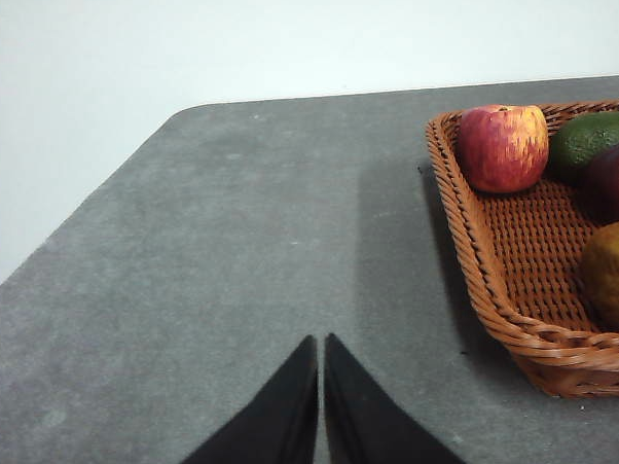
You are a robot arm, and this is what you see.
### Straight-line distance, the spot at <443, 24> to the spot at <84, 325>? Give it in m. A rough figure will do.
0.58m

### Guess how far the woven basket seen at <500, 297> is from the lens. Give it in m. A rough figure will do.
0.21m

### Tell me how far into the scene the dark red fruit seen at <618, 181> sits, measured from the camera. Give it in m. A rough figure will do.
0.31m

